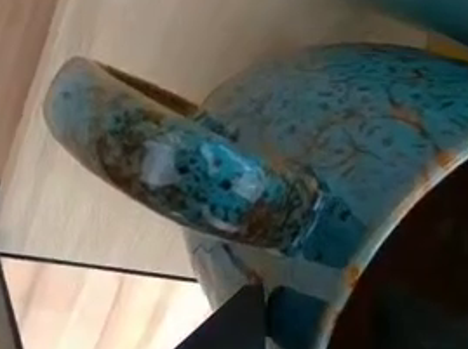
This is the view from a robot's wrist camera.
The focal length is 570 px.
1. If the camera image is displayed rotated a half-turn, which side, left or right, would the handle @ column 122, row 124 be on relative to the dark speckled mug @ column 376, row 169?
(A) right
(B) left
A
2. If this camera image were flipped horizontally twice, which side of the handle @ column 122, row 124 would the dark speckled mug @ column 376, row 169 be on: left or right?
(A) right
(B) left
A
